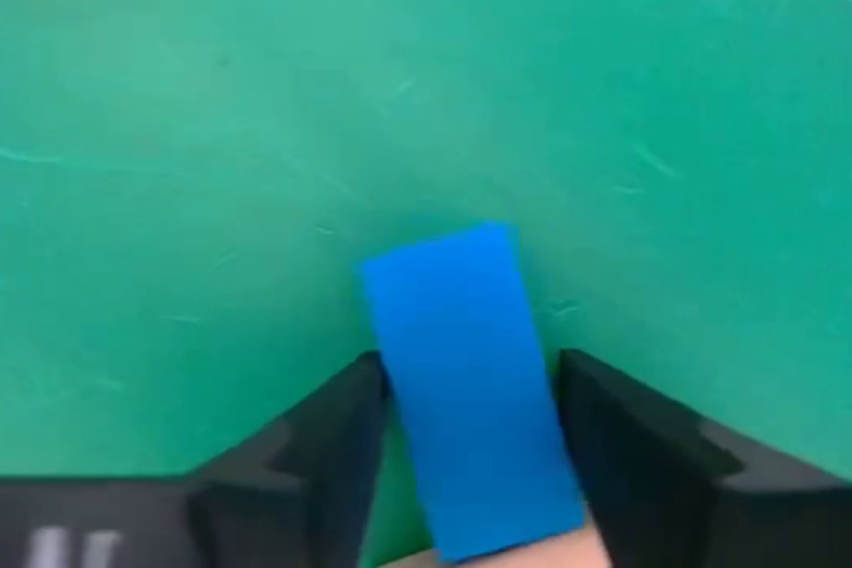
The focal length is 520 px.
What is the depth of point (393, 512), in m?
0.12
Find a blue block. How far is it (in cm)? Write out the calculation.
Position in the image: (497, 481)
Edge pixels: (400, 413), (546, 372)
Size in the image = sqrt((546 - 400)^2 + (413 - 372)^2) = 152 px
True size: about 2.9 cm
Depth = focal length * true size / size in the image = 520 * 2.9 / 152 = 9.9 cm
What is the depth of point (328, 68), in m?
0.12
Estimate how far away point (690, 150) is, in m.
0.12
